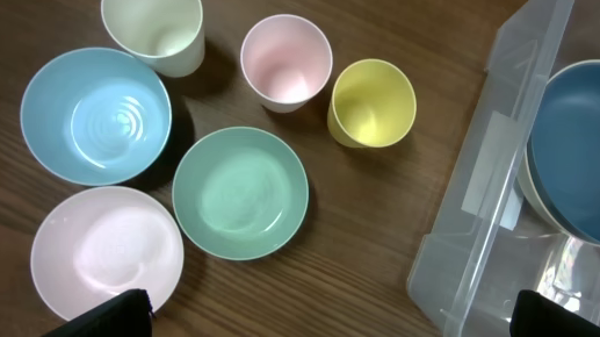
(1) Report the distance the pink bowl at column 107, row 250 lies ahead of the fingertips along the gripper's heading.
Solution: 21.4 cm.
(2) Sideways move to line up with the light blue bowl at column 96, row 102, please.
Solution: 22.7 cm to the left.
(3) Where does the pink bowl at column 107, row 250 sit laterally compared with the fingertips?
Solution: 21.3 cm to the left.
